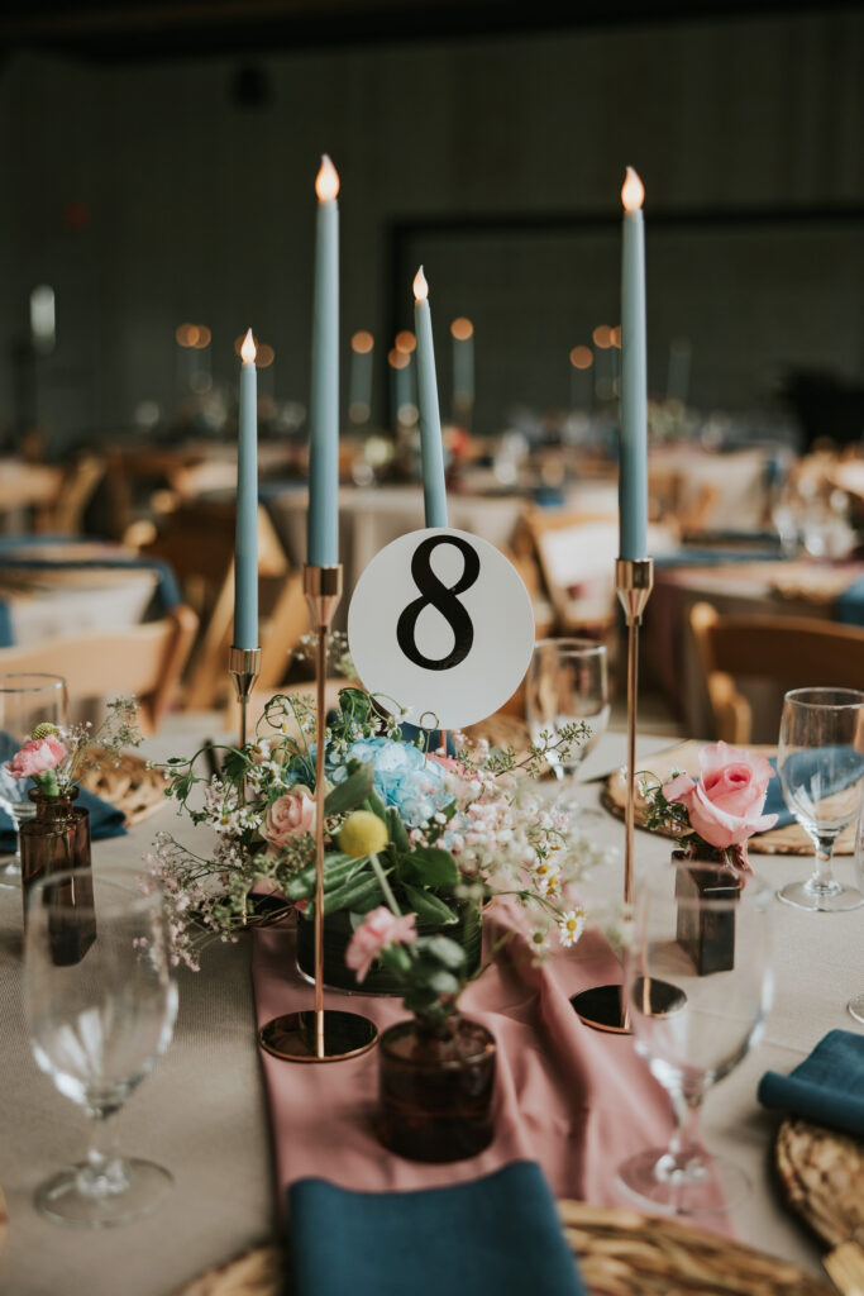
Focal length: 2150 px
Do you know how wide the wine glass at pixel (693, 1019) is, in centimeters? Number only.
6.9
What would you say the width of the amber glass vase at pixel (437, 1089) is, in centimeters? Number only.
6.0
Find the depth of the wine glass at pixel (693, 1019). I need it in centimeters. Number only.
111.1
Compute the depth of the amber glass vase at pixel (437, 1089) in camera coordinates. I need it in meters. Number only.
1.143
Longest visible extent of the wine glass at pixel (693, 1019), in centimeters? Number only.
18.2
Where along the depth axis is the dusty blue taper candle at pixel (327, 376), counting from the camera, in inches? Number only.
46.6
